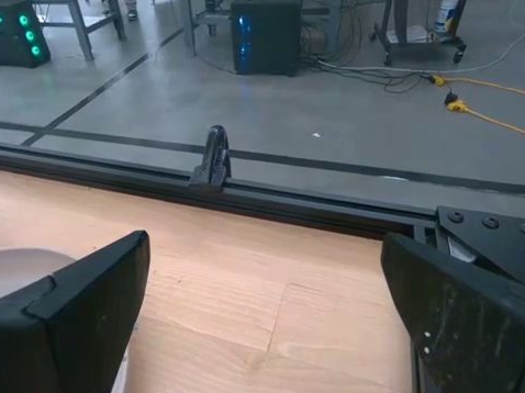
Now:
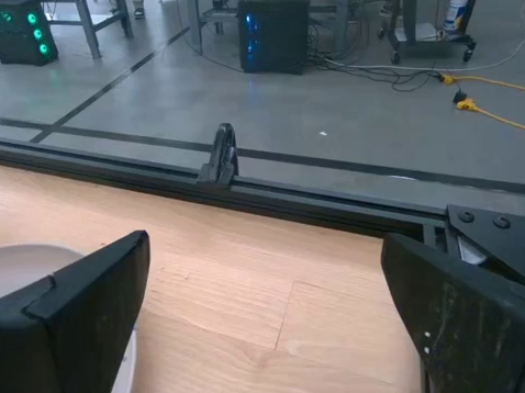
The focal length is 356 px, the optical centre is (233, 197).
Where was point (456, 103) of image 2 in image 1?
[447, 105]
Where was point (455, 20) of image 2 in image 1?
[445, 22]
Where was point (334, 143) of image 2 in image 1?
[327, 144]
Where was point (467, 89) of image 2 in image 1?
[458, 91]
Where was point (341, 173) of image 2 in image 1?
[334, 175]
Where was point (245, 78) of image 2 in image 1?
[238, 80]
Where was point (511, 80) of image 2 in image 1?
[500, 82]
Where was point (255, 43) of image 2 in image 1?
[248, 45]
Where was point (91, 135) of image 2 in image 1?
[84, 137]
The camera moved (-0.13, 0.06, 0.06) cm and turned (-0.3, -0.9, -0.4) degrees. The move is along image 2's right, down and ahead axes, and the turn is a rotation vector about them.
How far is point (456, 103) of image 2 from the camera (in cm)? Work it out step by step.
In image 1: (447, 105)
Lens distortion: small
Without the rotation = (447, 105) rotated by (0.3, 0.9, 0.4) degrees = (456, 104)
Shift in y = 104 - 103 = 1 px, too small to triangulate
Estimated depth: about 193.3 cm
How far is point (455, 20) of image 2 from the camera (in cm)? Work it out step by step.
In image 1: (445, 22)
Lens distortion: small
Without the rotation = (445, 22) rotated by (0.3, 0.9, 0.4) degrees = (454, 20)
Shift in x = 454 - 455 = -1 px, too small to triangulate
Estimated depth: about 245.5 cm
